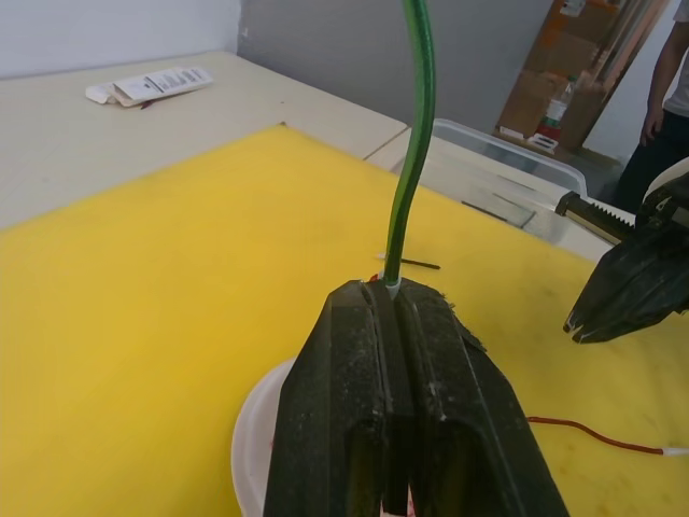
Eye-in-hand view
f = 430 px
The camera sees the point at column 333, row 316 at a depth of 0.073 m.
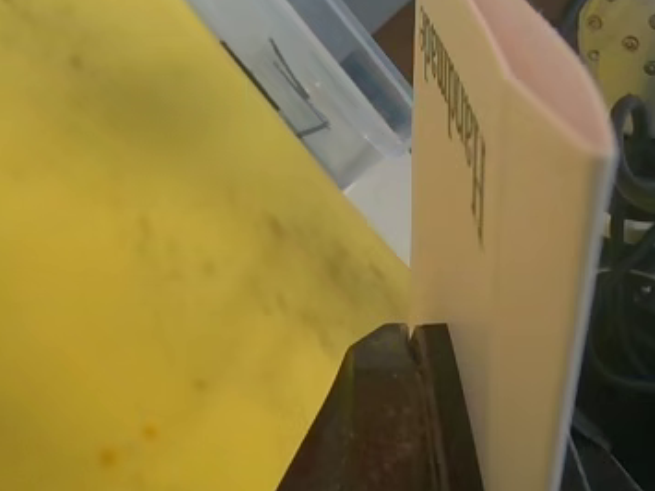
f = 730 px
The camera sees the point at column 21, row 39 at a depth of 0.296 m.
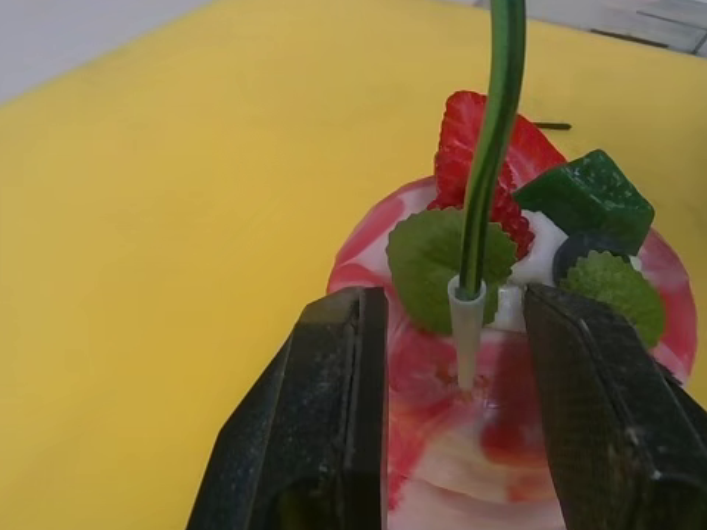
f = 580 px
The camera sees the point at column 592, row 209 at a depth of 0.108 m.
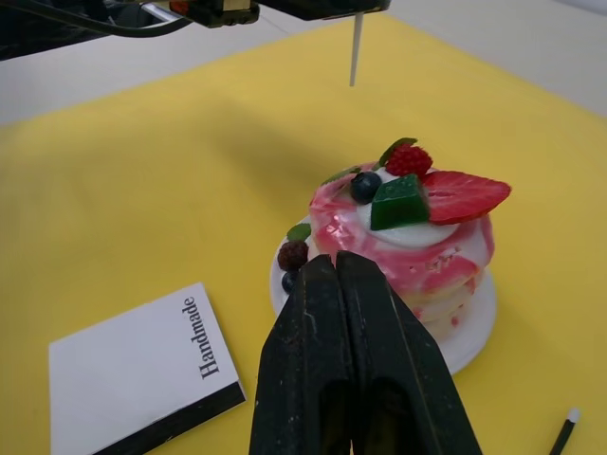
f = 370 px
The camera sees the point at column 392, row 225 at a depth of 0.151 m.
